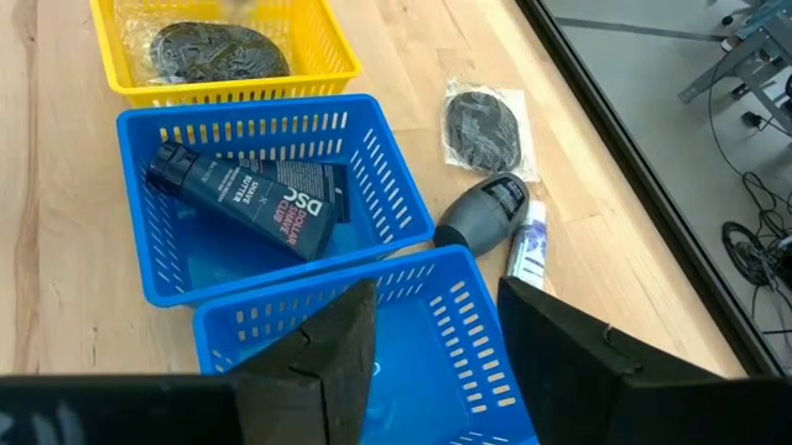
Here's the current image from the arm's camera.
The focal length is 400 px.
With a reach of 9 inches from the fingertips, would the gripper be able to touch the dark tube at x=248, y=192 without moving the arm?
yes
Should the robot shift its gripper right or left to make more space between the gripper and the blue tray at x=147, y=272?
right
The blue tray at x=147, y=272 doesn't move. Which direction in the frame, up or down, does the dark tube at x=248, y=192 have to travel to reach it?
down
